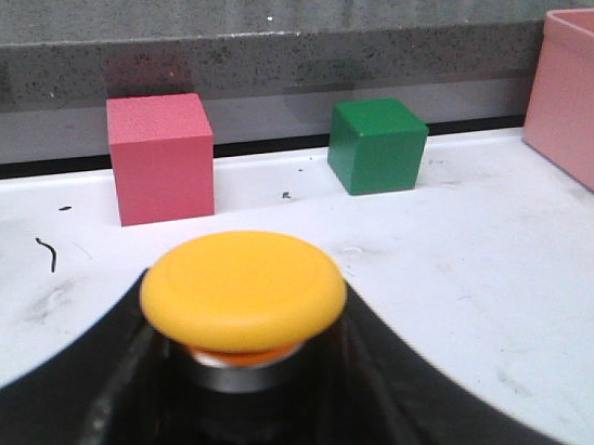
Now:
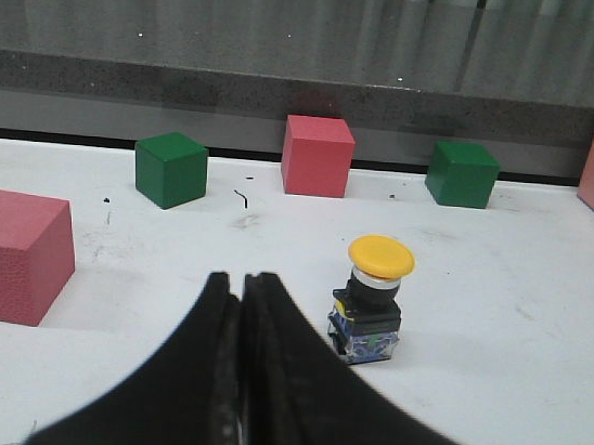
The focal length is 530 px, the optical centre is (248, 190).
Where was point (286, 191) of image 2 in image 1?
[123, 221]
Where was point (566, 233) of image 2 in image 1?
[527, 206]
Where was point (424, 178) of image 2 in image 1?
[326, 154]
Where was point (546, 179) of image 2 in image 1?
[481, 124]
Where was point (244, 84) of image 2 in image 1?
[23, 62]
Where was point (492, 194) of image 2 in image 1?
[421, 165]
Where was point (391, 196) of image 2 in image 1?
[285, 195]
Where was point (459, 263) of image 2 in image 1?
[396, 302]
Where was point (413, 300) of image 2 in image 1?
hidden
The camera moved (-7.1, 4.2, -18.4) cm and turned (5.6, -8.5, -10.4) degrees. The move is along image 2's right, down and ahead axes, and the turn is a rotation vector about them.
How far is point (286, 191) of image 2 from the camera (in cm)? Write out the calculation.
In image 1: (123, 221)
Lens distortion: small
Corrected for the turn = (123, 221) rotated by (-5.6, 8.5, 10.4) degrees = (195, 256)
Disparity in x = 195 - 286 = -91 px
Pixels from centre = 195 - 248 = -53 px
Depth = (focal length * move right - pixels from centre * move ahead) / disparity = (530 * (-7.1) - (-53) * (-18.4)) / (-91) = (-3763 - 975.2) / (-91) = -4738.2 / (-91) = 52.1 cm
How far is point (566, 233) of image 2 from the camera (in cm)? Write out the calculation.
In image 1: (527, 206)
Lens distortion: small
Corrected for the turn = (527, 206) rotated by (-5.6, 8.5, 10.4) degrees = (627, 326)
Disparity in y = 326 - 233 = 93 px
Pixels from centre = 326 - 190 = 136 px
Depth = (focal length * move down - pixels from centre * move ahead) / disparity = (530 * 4.2 - 136 * (-18.4)) / 93 = (2226 - (-2502.4)) / 93 = 4728.4 / 93 = 50.8 cm
